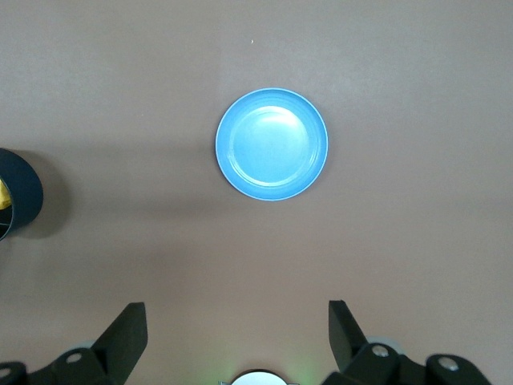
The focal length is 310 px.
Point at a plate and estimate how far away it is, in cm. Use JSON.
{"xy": [271, 138], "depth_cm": 55.9}
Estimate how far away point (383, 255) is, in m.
0.623
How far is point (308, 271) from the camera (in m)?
0.630
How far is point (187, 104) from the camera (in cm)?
54.9
